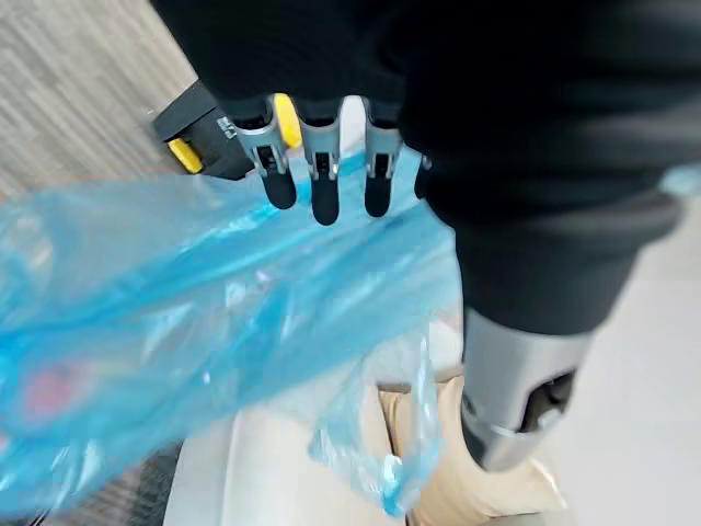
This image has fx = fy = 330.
Need the closer of point (54, 376) and point (330, 92) to the camera. Reply in plain English.
Comparing point (54, 376) and point (330, 92), the smaller distance from the camera belongs to point (330, 92).
What's the depth to point (378, 155), in millimeters? Reply in plain English.
Looking through the camera, point (378, 155) is about 138 mm away.
How far are point (207, 479) and point (271, 189) from each other, in millimeters? Reply in plain English.
The vector from point (207, 479) to point (271, 189) has a length of 471 mm.
Tell me the distance from the camera to point (271, 189). In millimeters, please. Reply in plain English.
The z-distance from the camera to point (271, 189) is 153 mm.
